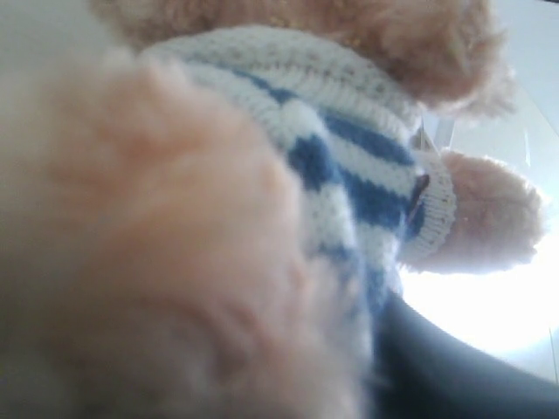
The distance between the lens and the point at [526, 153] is 38.4 inches.
